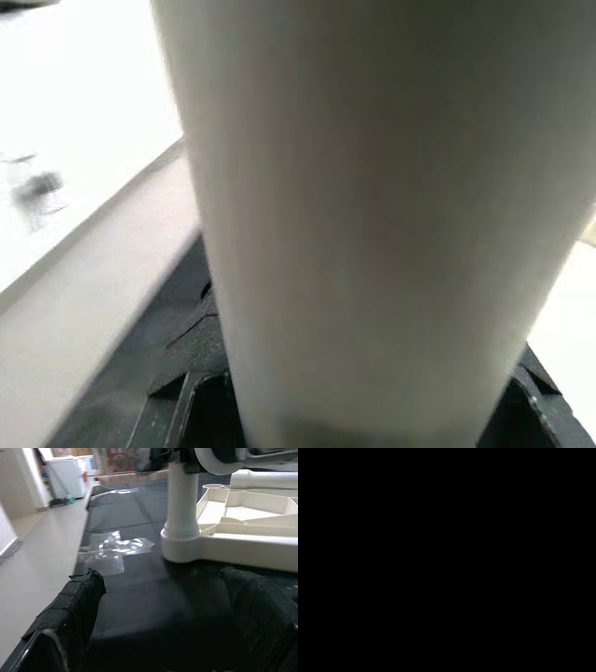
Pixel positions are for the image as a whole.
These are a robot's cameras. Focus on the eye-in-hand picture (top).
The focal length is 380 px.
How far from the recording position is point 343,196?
0.040 m

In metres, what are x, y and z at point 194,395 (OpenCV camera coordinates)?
(-0.016, 0.027, 0.058)

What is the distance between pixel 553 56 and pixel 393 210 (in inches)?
0.79

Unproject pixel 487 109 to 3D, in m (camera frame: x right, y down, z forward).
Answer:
(0.018, -0.011, 0.035)

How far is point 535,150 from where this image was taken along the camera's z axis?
3.8cm

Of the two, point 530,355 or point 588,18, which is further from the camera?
point 530,355

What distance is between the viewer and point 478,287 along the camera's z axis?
46 millimetres

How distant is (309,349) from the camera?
0.174ft

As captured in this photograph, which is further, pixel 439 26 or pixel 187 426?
pixel 187 426

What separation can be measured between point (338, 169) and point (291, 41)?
0.042 ft

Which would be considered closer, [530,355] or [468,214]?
[468,214]

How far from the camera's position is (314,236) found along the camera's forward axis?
4.3 cm

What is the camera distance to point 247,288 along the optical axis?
0.052 meters

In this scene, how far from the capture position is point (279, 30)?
0.034 meters

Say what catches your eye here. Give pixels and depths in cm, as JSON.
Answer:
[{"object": "leg", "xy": [373, 206], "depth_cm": 4.0}]

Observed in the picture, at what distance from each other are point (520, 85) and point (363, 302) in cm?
2.9

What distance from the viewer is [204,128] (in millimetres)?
43
